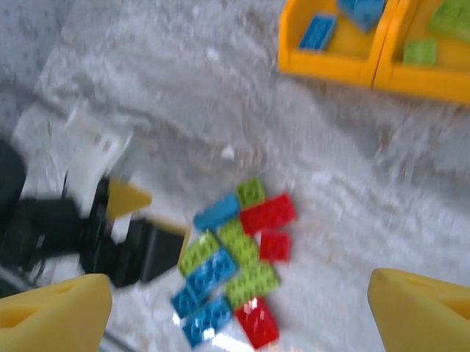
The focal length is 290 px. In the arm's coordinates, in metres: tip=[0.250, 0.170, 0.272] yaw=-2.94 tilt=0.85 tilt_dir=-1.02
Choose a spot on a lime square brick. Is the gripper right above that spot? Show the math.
Lime square brick: at (198, 252)
Going straight down, the gripper lands at: (323, 277)
Gap right in the picture ≈ -0.152 m
Gap up in the picture ≈ 0.033 m
Picture right, in the arm's axes = (cos(yaw), sin(yaw)) = (cos(-2.94), sin(-2.94)) = (-0.980, -0.200)
Picture up, in the arm's axes = (-sin(yaw), cos(yaw)) = (0.200, -0.980)
Move = gap right · picture right + gap up · picture up = -0.152 · (-0.980, -0.200) + 0.033 · (0.200, -0.980) = (0.156, -0.002) m
New position = tip + move = (0.250, 0.170) + (0.156, -0.002) = (0.406, 0.168) m
Distance to move = √(0.156² + (-0.002)²) = 0.156 m
Lined up (within 0.02 m)? 0.156 ≥ 0.02, so no
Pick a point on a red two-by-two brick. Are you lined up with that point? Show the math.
Red two-by-two brick: at (255, 318)
Going straight down, the gripper lands at: (323, 277)
Gap right in the picture ≈ -0.075 m
Gap up in the picture ≈ -0.041 m
Picture right, in the arm's axes = (cos(yaw), sin(yaw)) = (cos(-2.94), sin(-2.94)) = (-0.980, -0.200)
Picture up, in the arm's axes = (-sin(yaw), cos(yaw)) = (0.200, -0.980)
Move = gap right · picture right + gap up · picture up = -0.075 · (-0.980, -0.200) + (-0.041) · (0.200, -0.980) = (0.065, 0.055) m
New position = tip + move = (0.250, 0.170) + (0.065, 0.055) = (0.315, 0.225) m
Distance to move = √(0.065² + 0.055²) = 0.085 m
Lined up (within 0.02 m)? 0.085 ≥ 0.02, so no
